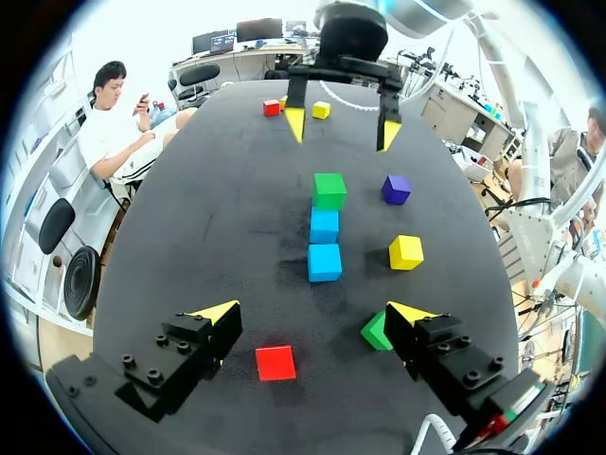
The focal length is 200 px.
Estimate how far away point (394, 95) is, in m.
0.178
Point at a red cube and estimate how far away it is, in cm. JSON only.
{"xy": [275, 360], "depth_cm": 13.9}
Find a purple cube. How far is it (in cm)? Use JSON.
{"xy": [396, 187], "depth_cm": 25.6}
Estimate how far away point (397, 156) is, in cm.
34.7
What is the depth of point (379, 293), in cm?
20.8
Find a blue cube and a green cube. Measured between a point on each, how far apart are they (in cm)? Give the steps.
Blue cube: at (323, 258), depth ≈ 19.4 cm
Green cube: at (329, 185), depth ≈ 20.5 cm
Difference across the image ≈ 7.5 cm
Depth difference = 20.5 - 19.4 = 1.1 cm
Total distance = √(difference across the image² + depth difference²) = √(7.5² + 1.1²) = 7.6 cm
